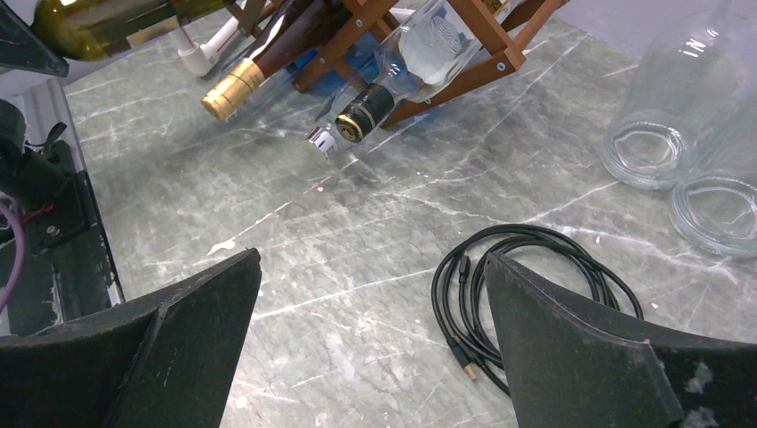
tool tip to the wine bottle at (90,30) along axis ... 321 millimeters
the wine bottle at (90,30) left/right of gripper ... Left
